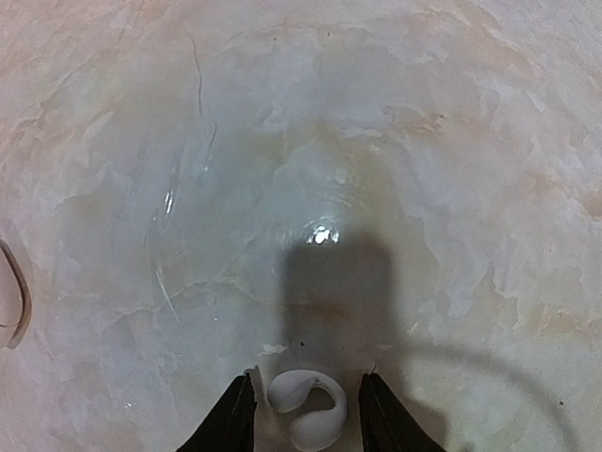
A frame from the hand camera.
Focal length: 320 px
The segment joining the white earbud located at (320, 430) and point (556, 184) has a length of 12.6 centimetres.
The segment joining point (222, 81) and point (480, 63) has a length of 10.6 centimetres.
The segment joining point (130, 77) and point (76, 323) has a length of 11.0 centimetres.
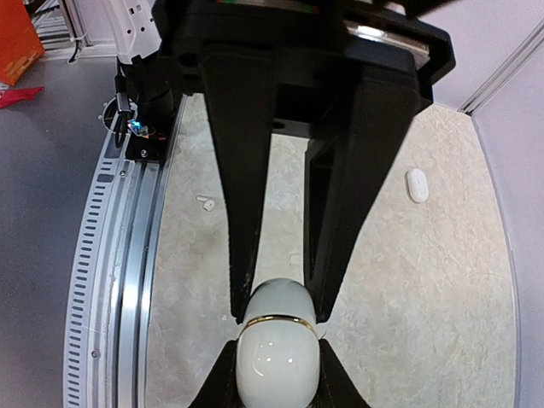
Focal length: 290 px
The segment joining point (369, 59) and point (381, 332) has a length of 42.6 centimetres.
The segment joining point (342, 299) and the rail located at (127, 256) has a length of 31.8 centimetres.
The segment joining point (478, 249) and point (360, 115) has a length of 58.3 centimetres.
